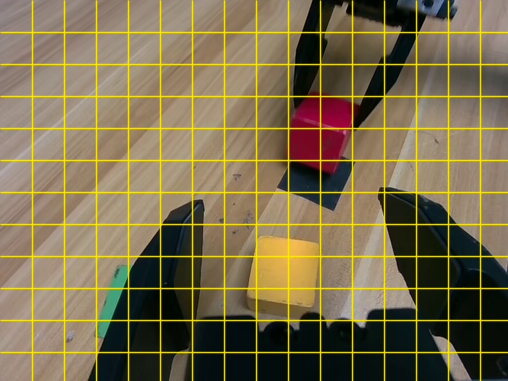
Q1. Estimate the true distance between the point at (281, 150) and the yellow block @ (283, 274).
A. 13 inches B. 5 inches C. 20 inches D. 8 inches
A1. B

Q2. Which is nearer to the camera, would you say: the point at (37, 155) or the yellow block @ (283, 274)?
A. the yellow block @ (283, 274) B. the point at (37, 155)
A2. A

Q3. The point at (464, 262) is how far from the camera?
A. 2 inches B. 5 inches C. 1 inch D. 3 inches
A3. D

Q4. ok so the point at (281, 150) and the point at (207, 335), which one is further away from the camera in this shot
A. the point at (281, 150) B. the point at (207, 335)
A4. A

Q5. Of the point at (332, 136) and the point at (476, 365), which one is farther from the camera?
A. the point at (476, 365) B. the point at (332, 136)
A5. B

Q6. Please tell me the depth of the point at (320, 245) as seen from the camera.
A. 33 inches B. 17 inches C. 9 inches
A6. C

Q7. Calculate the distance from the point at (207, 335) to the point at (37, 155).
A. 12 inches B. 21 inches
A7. A

